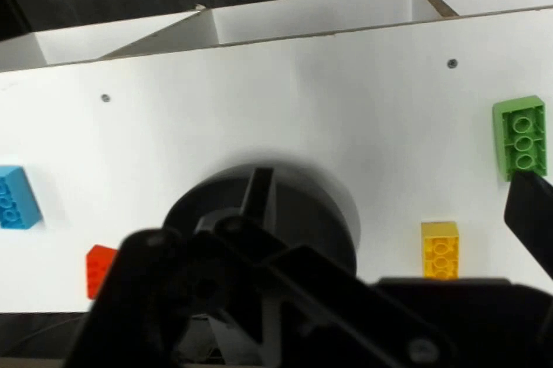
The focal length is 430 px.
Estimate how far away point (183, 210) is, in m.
0.372
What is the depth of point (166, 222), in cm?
36.9
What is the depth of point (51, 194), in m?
0.447
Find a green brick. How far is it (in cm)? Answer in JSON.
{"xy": [518, 112], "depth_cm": 34.0}
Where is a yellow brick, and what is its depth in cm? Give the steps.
Pixel: (440, 238)
Opposite edges: (421, 250), (458, 250)
Apparent span = 458 - 421 = 37 px
Physical span ≈ 3.3 cm
Distance = focal length × physical span / apparent span = 430 × 3.3 / 37 = 38.4 cm
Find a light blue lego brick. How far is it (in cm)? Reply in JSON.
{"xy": [2, 180], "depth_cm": 42.5}
